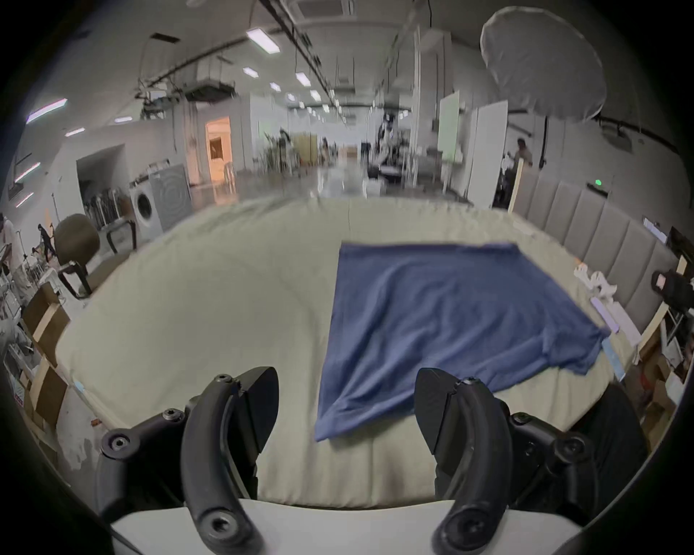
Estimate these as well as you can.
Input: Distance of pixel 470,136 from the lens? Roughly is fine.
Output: The camera is 2.66m from pixel 470,136.
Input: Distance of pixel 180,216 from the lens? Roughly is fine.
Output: The camera is 1.91m from pixel 180,216.
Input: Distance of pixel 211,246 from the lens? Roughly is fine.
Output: The camera is 0.57m from pixel 211,246.
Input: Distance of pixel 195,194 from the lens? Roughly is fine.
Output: The camera is 4.31m from pixel 195,194.
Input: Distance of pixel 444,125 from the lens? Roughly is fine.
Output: The camera is 3.20m from pixel 444,125.
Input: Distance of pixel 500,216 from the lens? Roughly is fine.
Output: The camera is 0.94m from pixel 500,216.
